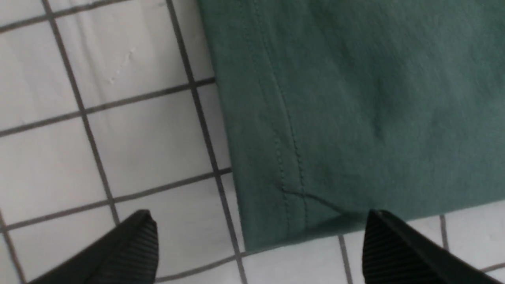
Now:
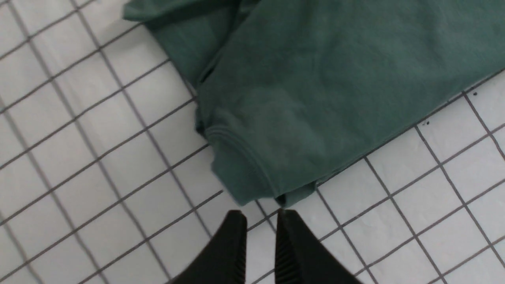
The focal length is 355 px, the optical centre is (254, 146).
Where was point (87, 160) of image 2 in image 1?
[89, 194]
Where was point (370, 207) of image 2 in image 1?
out of view
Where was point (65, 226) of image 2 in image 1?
out of view
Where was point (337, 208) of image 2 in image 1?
out of view
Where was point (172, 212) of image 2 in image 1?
out of view
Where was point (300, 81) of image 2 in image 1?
out of view
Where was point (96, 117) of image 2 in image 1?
[131, 119]
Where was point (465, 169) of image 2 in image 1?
out of view
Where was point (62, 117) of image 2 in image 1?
[62, 97]
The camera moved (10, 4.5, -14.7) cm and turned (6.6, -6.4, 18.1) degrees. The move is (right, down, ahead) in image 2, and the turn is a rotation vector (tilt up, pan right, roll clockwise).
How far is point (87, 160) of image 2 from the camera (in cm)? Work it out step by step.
Same point in image 1: (89, 194)
Lens distortion: small
Corrected for the turn = (89, 194) rotated by (-6.6, 6.4, -18.1) degrees = (159, 276)
Parallax in y = 276 - 160 = 116 px
Pixels from centre = 276 - 146 = 130 px
Depth = (focal length * move down - pixels from centre * move ahead) / parallax = (355 * 4.5 - 130 * (-14.7)) / 116 = (1597.5 - (-1911)) / 116 = 3508.5 / 116 = 30.2 cm
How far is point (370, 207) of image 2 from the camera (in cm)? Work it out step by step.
Same point in image 1: out of view, so can't triangulate
Depth: about 29.6 cm
